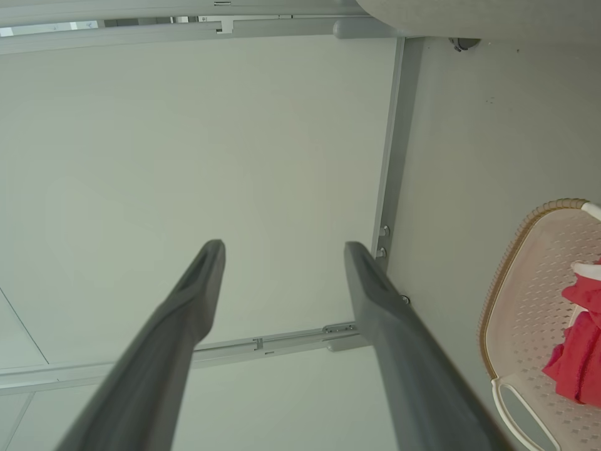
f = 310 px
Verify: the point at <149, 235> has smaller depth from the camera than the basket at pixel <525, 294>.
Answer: no
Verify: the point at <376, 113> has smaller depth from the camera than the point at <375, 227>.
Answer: yes
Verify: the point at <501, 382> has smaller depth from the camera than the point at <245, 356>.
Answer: yes
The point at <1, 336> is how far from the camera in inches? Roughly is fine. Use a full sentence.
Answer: From where the picture was taken, the point at <1, 336> is about 36 in away.
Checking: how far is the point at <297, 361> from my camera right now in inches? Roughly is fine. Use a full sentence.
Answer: Seen from the camera, the point at <297, 361> lies at a depth of 39 in.
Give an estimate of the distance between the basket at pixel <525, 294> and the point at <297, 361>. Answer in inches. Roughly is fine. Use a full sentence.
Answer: Measured point to point, the basket at pixel <525, 294> and the point at <297, 361> are 29 in apart.
